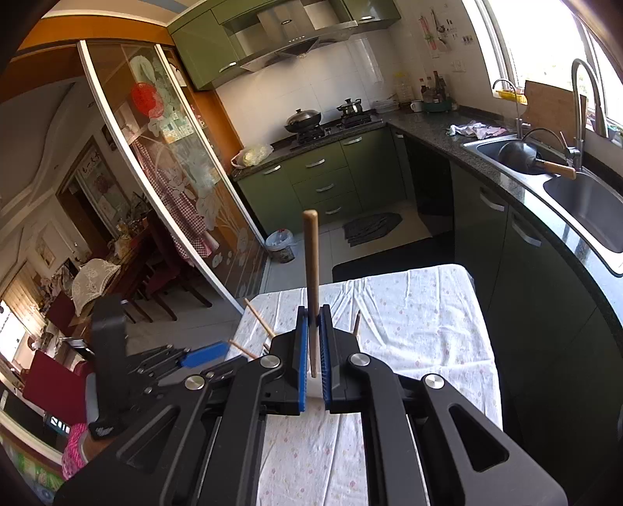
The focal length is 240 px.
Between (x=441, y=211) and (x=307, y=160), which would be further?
(x=307, y=160)

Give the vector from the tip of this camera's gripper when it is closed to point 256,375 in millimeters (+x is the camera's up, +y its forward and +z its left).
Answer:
(-2, -60, 18)

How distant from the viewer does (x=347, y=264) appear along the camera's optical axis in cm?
173.7

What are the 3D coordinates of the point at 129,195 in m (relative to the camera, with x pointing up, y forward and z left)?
(0.814, 2.455, 2.406)

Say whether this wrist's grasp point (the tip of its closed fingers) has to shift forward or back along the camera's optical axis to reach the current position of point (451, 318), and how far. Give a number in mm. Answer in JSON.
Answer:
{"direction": "forward", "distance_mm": 279}

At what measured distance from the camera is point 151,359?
0.202 metres

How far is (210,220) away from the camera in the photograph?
56.28 inches

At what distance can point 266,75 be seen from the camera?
67.54 inches

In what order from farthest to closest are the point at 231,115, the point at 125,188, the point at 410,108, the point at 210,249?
the point at 125,188, the point at 231,115, the point at 410,108, the point at 210,249

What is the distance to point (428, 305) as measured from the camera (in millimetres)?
459

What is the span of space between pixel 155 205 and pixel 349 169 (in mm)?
1398

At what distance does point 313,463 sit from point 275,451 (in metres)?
0.078

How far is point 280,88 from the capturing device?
5.917 feet

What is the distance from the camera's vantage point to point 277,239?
2.097 metres

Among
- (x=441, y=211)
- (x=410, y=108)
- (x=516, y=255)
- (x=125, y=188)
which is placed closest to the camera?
(x=516, y=255)

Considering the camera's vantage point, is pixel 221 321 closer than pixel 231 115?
Yes

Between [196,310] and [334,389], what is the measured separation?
2268 millimetres

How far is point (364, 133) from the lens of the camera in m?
1.584

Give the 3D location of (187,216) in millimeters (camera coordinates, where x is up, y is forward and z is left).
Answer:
(226, 1216, 691)

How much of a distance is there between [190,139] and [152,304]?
2.103 m

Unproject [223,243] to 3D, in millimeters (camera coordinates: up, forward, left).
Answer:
(93, 1516, 571)

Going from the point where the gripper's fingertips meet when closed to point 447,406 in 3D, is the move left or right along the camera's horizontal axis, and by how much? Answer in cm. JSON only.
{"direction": "right", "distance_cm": 3.8}

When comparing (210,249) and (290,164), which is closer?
(210,249)

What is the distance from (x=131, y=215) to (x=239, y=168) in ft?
5.021

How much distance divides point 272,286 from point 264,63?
191.5cm

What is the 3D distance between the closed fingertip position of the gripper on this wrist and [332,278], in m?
1.580

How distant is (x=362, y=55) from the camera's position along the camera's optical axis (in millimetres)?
1577
